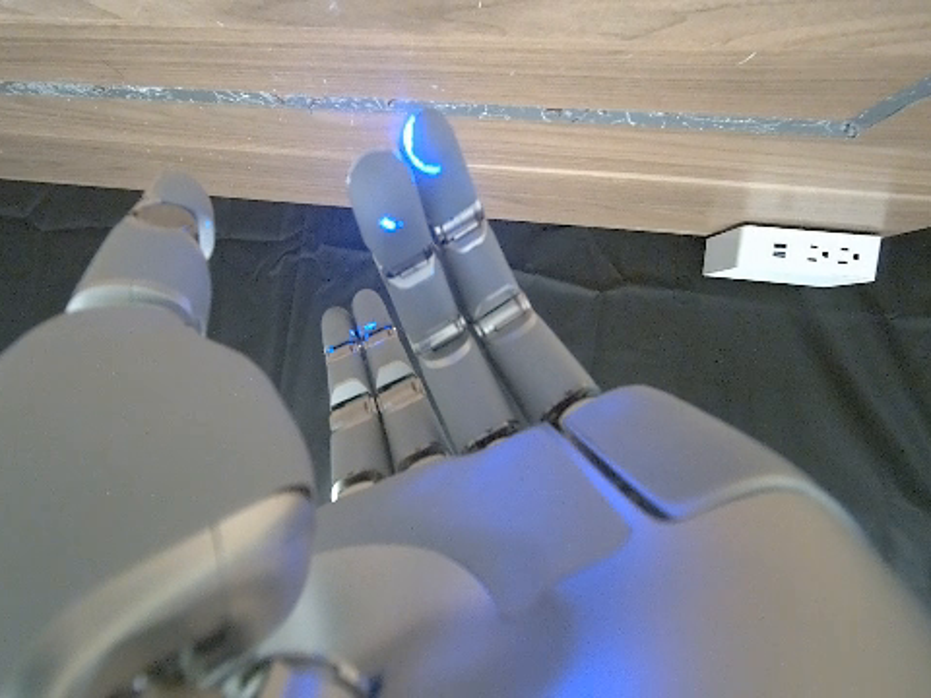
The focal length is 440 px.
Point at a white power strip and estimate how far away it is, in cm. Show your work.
Pixel: (757, 253)
Edges: (789, 284), (794, 230)
Size in pixels = √((794 - 789)² + (284 - 230)²) = 54 px
Physical size ≈ 5.9 cm
Depth = focal length × physical size / size in pixels = 440 × 5.9 / 54 = 48.1 cm
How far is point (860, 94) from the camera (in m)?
0.236
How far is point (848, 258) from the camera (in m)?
0.453
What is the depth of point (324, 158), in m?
0.410
